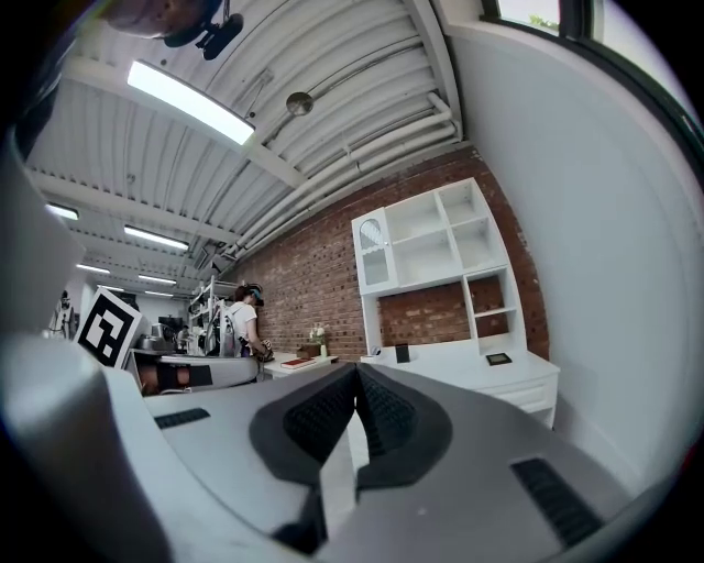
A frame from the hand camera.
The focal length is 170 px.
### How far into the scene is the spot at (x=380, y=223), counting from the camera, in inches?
Close to 47.6 in.

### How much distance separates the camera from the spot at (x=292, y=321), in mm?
Around 2018 mm.

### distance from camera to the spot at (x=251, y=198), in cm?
I'd say 204.9 cm.

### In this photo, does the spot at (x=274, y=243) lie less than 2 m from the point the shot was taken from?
No

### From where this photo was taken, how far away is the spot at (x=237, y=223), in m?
It's 2.524 m away.

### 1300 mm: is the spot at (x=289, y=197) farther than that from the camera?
Yes

